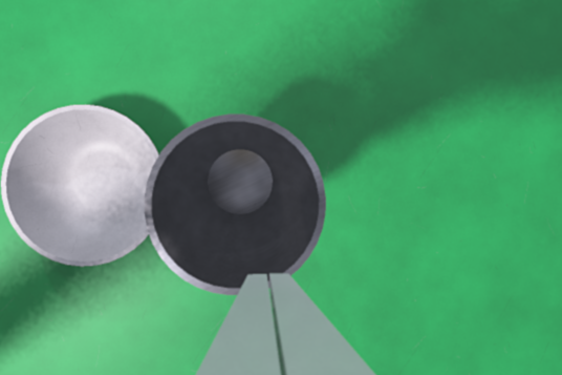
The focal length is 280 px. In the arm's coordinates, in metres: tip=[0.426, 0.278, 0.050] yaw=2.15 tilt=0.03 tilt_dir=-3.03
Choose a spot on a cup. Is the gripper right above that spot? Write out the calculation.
Cup: at (234, 202)
Spot straight below the gripper: (257, 221)
Offset right in the image ≈ -0.016 m
Offset up in the image ≈ 0.010 m
Image right, in the arm's axes = (cos(yaw), sin(yaw)) = (cos(2.15), sin(2.15)) = (-0.547, 0.837)
Image up, in the arm's axes = (-sin(yaw), cos(yaw)) = (-0.837, -0.547)
Move = offset right × image right + offset up × image up = -0.016 × (-0.547, 0.837) + 0.010 × (-0.837, -0.547) = (0.000, -0.019) m
Target = tip + move = (0.426, 0.278) + (0.000, -0.019) = (0.426, 0.259) m
Length of the move = √(0.000² + (-0.019)²) = 0.019 m
Lined up (within 0.02 m)? 0.019 < 0.02, so yes
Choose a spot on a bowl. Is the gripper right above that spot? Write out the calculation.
Bowl: at (79, 185)
Spot straight below the gripper: (257, 221)
Offset right in the image ≈ -0.130 m
Offset up in the image ≈ 0.025 m
Image right, in the arm's axes = (cos(yaw), sin(yaw)) = (cos(2.15), sin(2.15)) = (-0.547, 0.837)
Image up, in the arm's axes = (-sin(yaw), cos(yaw)) = (-0.837, -0.547)
Move = offset right × image right + offset up × image up = -0.130 × (-0.547, 0.837) + 0.025 × (-0.837, -0.547) = (0.050, -0.122) m
Target = tip + move = (0.426, 0.278) + (0.050, -0.122) = (0.476, 0.156) m
Length of the move = √(0.050² + (-0.122)²) = 0.132 m
Lined up (within 0.02 m)? 0.132 ≥ 0.02, so no
